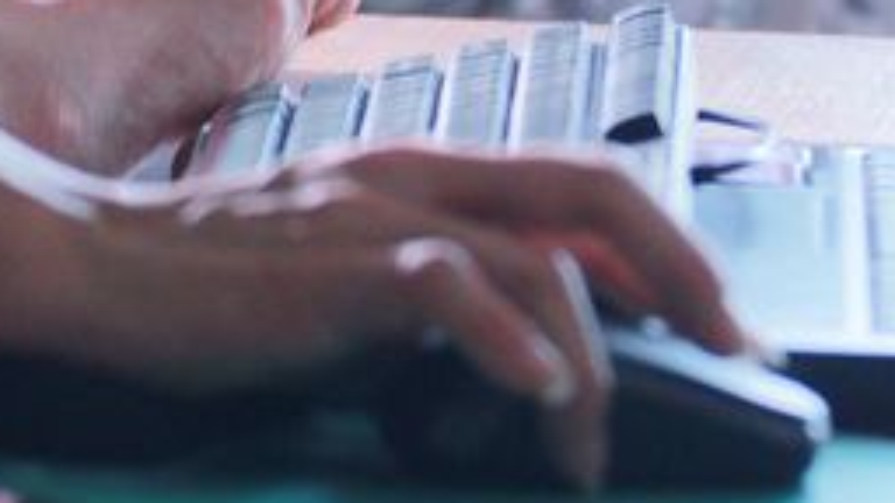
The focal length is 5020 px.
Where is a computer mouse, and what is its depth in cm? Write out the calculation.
Position in the image: (645, 417)
Edges: (375, 417), (830, 420)
Span in the image = sqrt((830 - 375)^2 + (420 - 417)^2) = 455 px
Real span: about 11.3 cm
Distance from the camera = focal length * real span / span in the image = 5020 * 11.3 / 455 = 124.7 cm
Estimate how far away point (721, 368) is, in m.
1.262
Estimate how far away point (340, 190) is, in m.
1.247
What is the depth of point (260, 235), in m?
1.233
